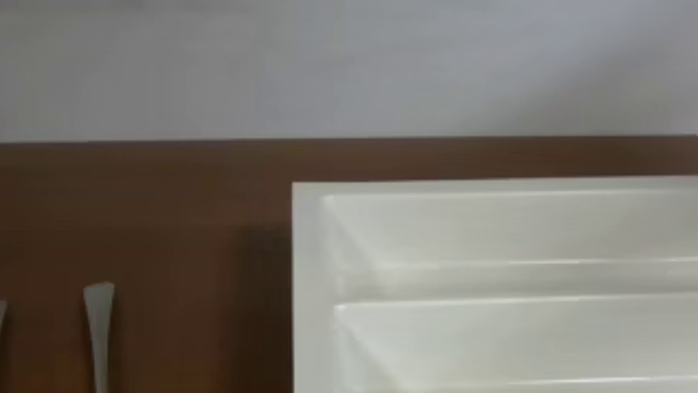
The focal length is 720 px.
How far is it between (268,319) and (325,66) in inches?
10.64

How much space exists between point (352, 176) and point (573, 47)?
213 mm

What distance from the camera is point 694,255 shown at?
458mm

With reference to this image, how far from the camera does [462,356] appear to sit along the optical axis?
13.82 inches

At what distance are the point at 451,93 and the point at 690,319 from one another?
31.7 centimetres

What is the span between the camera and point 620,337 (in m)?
0.353

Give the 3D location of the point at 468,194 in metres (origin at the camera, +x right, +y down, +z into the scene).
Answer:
(0.070, -0.001, 0.431)

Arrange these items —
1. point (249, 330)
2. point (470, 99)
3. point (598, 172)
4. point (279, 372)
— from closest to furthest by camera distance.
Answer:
point (279, 372) < point (249, 330) < point (598, 172) < point (470, 99)

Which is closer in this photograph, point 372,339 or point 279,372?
point 372,339

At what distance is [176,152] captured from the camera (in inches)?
24.01

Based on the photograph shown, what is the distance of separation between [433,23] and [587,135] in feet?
0.559

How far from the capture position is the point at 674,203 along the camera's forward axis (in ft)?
1.456

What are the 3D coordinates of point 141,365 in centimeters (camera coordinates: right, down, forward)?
(-11.0, 9.0, 36.6)

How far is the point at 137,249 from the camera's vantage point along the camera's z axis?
0.470m

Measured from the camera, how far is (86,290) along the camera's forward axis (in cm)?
42.6

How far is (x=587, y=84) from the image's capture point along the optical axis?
620 mm

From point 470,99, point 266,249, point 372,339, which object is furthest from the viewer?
point 470,99

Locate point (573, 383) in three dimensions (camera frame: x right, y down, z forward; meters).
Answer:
(0.113, 0.095, 0.362)

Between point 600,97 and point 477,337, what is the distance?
1.150ft

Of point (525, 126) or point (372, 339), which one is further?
point (525, 126)

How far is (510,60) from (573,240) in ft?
0.702

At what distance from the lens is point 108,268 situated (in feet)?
1.469

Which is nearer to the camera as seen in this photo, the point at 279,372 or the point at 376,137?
the point at 279,372
